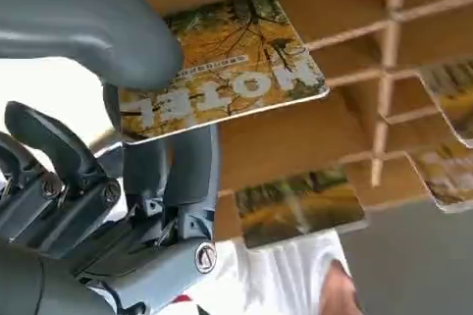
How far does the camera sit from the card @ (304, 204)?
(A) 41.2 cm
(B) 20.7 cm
(B) 20.7 cm
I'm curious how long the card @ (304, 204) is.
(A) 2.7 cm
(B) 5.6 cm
(B) 5.6 cm
